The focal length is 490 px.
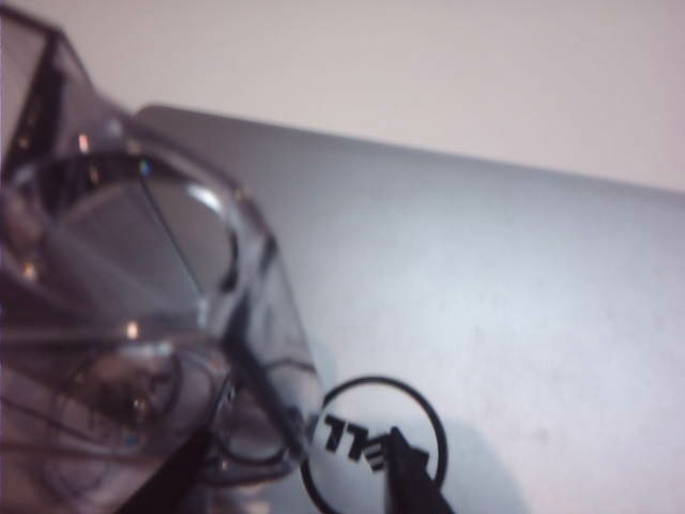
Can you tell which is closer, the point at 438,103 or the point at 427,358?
the point at 427,358

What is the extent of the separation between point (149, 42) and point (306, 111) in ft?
0.457

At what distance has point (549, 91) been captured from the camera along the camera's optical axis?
23.5cm

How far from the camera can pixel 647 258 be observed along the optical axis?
154 millimetres

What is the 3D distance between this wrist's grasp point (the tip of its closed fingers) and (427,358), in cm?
6.0

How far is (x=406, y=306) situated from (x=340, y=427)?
4.3cm

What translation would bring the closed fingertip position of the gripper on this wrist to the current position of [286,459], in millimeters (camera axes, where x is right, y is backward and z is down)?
(-8, -39, 19)

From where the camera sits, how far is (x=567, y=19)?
0.266 metres

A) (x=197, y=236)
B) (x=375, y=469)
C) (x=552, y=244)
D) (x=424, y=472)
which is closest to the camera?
(x=424, y=472)

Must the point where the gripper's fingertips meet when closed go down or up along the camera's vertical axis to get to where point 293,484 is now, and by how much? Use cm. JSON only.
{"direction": "down", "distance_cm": 2.4}

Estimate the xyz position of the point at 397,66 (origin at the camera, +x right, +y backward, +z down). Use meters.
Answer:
(0.026, -0.264, -0.102)

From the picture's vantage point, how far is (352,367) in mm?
147

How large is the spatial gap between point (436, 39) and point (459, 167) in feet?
0.402

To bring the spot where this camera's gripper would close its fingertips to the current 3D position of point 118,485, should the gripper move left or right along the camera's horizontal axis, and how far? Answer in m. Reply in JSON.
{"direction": "left", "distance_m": 0.056}

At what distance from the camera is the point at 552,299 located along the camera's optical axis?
151mm

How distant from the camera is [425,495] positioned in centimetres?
8.0

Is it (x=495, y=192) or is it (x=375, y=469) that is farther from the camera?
(x=495, y=192)

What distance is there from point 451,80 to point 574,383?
0.559 feet

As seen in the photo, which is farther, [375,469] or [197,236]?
[197,236]

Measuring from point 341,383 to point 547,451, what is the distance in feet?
0.190

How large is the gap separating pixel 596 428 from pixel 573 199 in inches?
3.10

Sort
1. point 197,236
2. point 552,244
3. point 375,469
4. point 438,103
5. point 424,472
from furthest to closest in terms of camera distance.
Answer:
point 438,103 > point 197,236 > point 552,244 > point 375,469 > point 424,472

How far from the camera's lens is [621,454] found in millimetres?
124

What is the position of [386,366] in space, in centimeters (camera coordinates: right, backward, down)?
(1.1, -14.6, 3.3)

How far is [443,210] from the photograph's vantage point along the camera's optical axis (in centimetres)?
17.7

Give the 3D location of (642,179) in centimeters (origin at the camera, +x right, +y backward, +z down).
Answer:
(11.9, -19.7, -3.1)

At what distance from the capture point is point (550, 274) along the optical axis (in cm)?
15.6
